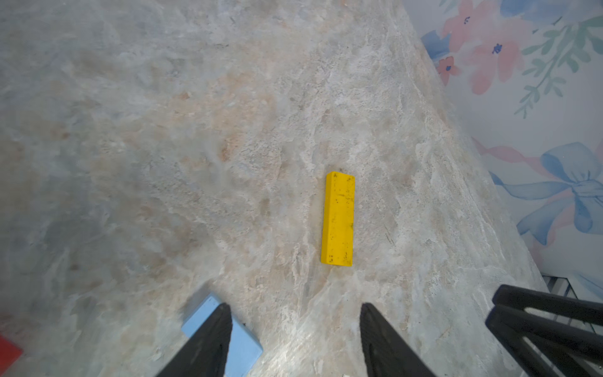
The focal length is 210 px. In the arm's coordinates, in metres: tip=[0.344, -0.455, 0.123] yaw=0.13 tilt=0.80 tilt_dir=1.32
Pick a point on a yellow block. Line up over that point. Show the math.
Yellow block: pixel (338, 226)
Where the gripper would land: (255, 281)
Gap right in the picture ≈ 0.080 m
Gap up in the picture ≈ 0.046 m
Picture right, in the arm's axes = (cos(yaw), sin(yaw)) = (cos(0.13), sin(0.13)) = (0.992, 0.130)
Picture up, in the arm's axes = (-sin(yaw), cos(yaw)) = (-0.130, 0.992)
Move = gap right × picture right + gap up × picture up = 0.080 × (0.992, 0.130) + 0.046 × (-0.130, 0.992) = (0.073, 0.056) m
Target = tip + move = (0.344, -0.455) + (0.073, 0.056) = (0.417, -0.399) m
Length of the move = √(0.073² + 0.056²) = 0.092 m
Already lined up (within 0.02 m)? 0.092 ≥ 0.02, so no
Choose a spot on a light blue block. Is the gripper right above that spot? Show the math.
Light blue block: pixel (246, 350)
Where the gripper would land: (255, 281)
Gap right in the picture ≈ -0.008 m
Gap up in the picture ≈ -0.045 m
Picture right, in the arm's axes = (cos(yaw), sin(yaw)) = (cos(0.13), sin(0.13)) = (0.992, 0.130)
Picture up, in the arm's axes = (-sin(yaw), cos(yaw)) = (-0.130, 0.992)
Move = gap right × picture right + gap up × picture up = -0.008 × (0.992, 0.130) + (-0.045) × (-0.130, 0.992) = (-0.002, -0.046) m
Target = tip + move = (0.344, -0.455) + (-0.002, -0.046) = (0.342, -0.501) m
Length of the move = √((-0.002)² + (-0.046)²) = 0.046 m
Lined up (within 0.02 m)? 0.046 ≥ 0.02, so no
